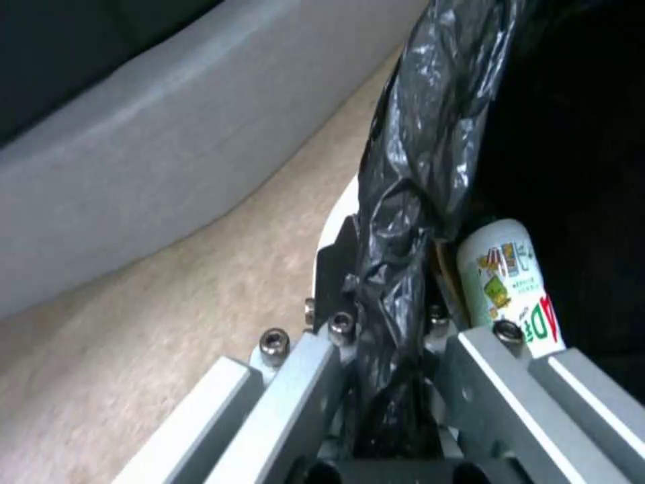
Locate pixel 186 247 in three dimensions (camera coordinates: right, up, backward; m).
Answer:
(-0.189, -0.002, -0.455)

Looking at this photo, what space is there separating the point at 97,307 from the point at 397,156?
19.19 inches

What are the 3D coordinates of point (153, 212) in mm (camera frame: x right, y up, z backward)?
(-205, 30, -397)

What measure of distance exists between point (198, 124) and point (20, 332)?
1.134 feet

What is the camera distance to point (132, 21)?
0.298m

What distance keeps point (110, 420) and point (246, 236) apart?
0.764 feet

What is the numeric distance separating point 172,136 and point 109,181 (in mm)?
76

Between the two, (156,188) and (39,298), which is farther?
(39,298)

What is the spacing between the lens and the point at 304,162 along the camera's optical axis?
0.501m

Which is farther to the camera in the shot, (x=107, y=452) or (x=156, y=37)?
(x=107, y=452)

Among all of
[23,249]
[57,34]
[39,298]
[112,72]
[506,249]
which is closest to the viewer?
[506,249]

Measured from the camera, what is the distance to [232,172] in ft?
1.383

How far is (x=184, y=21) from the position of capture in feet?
1.069

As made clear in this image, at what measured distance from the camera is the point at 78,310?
0.446 meters

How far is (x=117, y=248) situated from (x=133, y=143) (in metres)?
0.140

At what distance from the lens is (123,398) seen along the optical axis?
1.291 feet

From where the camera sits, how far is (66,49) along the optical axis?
0.916 feet

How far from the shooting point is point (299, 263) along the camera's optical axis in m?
0.449

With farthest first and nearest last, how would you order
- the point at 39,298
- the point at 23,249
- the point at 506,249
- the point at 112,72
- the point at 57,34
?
the point at 39,298 → the point at 23,249 → the point at 112,72 → the point at 57,34 → the point at 506,249

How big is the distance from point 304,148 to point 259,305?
200 mm

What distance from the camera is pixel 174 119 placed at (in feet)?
1.119

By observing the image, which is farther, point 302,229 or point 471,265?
point 302,229

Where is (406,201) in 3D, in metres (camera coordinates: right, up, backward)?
(0.025, 0.010, -0.095)
